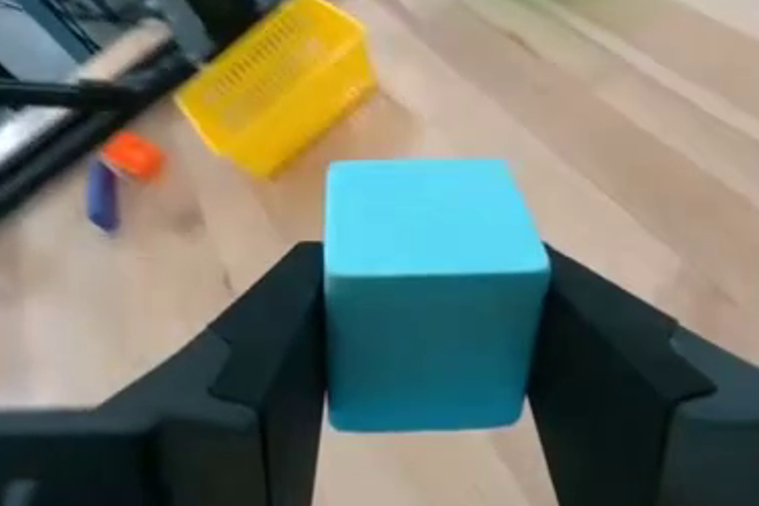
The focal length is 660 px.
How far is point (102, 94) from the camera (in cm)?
67.4
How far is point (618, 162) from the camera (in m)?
0.402
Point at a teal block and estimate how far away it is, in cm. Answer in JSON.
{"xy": [434, 290], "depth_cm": 8.6}
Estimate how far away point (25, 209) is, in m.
0.686
